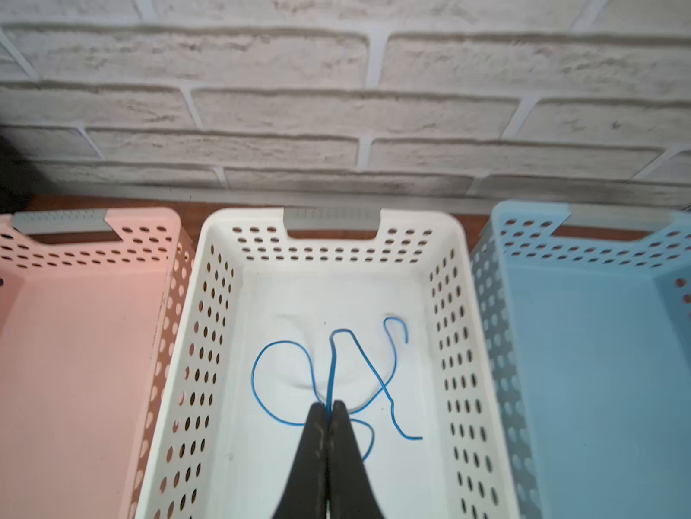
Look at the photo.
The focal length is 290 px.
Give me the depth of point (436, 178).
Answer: 342 mm
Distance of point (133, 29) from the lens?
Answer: 210 mm
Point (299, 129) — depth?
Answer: 285 mm
